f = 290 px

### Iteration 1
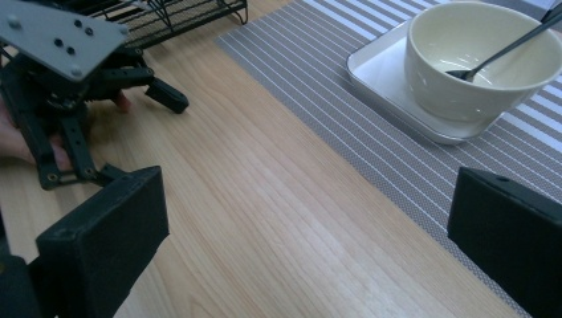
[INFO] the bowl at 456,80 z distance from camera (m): 0.217

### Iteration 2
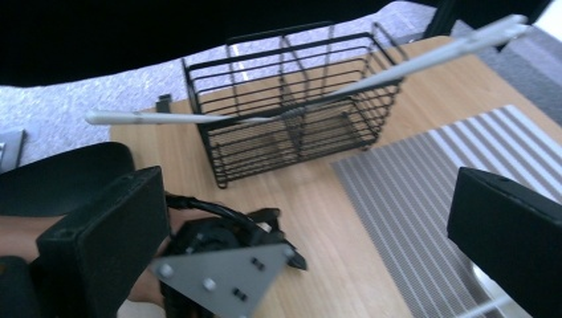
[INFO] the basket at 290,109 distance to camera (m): 0.255
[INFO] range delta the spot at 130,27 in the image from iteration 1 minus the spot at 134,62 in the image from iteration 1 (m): 0.122
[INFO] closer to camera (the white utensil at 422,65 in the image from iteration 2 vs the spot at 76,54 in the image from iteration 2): white utensil at 422,65 in the image from iteration 2
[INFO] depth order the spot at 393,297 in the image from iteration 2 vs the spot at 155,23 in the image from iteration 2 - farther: spot at 155,23 in the image from iteration 2
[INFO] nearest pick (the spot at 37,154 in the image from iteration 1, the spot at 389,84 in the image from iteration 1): spot at 37,154 in the image from iteration 1
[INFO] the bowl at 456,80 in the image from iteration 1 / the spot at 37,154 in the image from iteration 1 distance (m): 0.321
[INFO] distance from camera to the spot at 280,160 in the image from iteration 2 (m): 0.372
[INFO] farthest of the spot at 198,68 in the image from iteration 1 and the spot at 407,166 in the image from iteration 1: spot at 198,68 in the image from iteration 1
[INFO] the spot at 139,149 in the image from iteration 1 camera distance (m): 0.283
